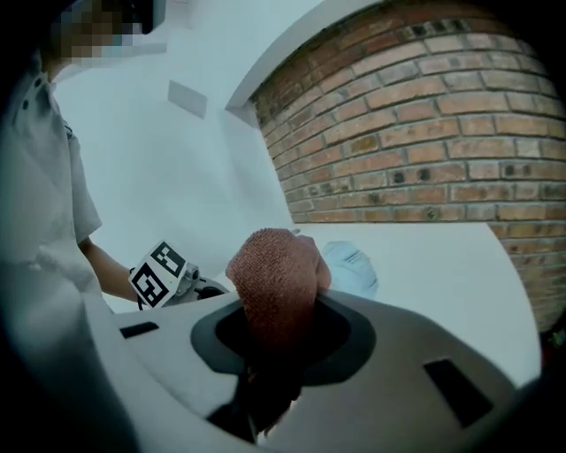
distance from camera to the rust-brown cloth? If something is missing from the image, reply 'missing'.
6.6 cm
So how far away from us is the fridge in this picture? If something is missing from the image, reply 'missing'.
missing
